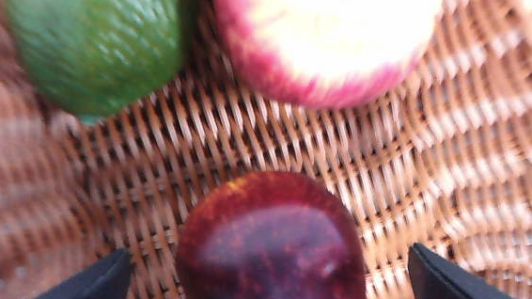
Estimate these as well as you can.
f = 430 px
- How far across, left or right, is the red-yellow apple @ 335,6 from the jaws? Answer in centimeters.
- 1.6 cm right.
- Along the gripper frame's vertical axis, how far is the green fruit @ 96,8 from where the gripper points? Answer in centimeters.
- 6.7 cm up.
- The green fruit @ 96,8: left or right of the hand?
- Left.
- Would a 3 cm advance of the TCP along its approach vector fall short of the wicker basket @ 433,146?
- Yes.
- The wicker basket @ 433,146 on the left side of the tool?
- No.
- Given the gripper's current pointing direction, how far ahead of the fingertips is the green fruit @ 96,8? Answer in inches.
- About 0.7 in.
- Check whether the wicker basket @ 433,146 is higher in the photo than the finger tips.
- Yes.
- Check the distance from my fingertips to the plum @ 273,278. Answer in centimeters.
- About 1.2 cm.
